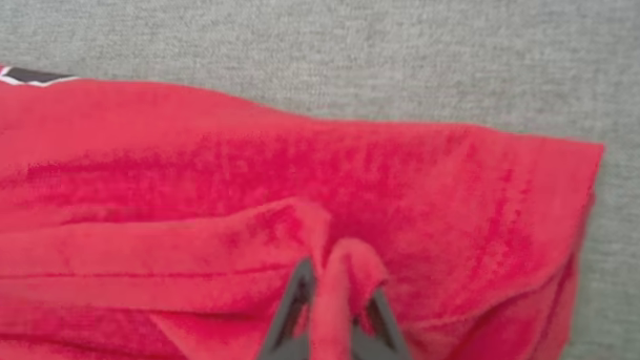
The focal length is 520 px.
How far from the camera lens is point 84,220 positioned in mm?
159

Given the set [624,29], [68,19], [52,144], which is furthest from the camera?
[68,19]

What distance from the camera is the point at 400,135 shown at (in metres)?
0.131

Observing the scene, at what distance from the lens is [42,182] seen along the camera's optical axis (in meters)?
0.163

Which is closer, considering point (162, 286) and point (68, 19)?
point (162, 286)

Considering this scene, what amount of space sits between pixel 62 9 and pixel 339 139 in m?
0.126

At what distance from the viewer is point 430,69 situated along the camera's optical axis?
5.60 inches

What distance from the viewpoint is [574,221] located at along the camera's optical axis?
0.386ft

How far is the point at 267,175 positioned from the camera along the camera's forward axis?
14.0 centimetres

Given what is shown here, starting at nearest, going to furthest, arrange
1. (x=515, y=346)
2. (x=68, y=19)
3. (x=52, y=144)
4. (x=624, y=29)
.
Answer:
1. (x=515, y=346)
2. (x=624, y=29)
3. (x=52, y=144)
4. (x=68, y=19)

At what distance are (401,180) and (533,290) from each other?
40 millimetres

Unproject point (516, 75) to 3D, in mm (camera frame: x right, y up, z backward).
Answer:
(50, 27, -135)

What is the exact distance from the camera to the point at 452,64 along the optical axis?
141mm

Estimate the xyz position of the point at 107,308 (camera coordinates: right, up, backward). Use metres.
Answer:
(-0.061, -0.037, -0.145)

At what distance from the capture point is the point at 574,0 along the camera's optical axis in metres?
0.137

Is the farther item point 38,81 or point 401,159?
point 38,81

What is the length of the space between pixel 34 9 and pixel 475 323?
19.2cm

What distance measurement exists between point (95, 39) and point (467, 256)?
14.5cm

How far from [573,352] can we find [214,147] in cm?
10.5

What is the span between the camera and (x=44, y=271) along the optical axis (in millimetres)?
147

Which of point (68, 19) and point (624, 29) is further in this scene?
point (68, 19)

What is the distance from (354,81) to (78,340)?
0.113 metres

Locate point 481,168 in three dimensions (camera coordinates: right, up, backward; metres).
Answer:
(0.039, 0.003, -0.125)
